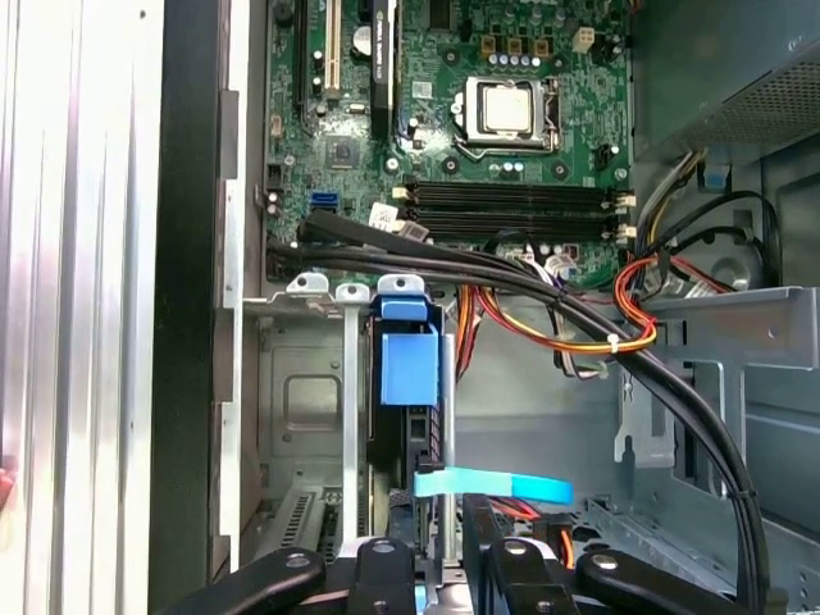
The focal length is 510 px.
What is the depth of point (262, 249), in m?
0.321
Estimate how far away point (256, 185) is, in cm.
30.1
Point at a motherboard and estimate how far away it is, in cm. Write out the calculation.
Location: (454, 122)
Edge pixels: (267, 141), (628, 141)
Size in pixels = 628 - 267 = 361 px
Physical size ≈ 24.5 cm
Distance from the camera = focal length * physical size / size in pixels = 510 * 24.5 / 361 = 34.6 cm
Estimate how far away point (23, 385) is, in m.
0.321
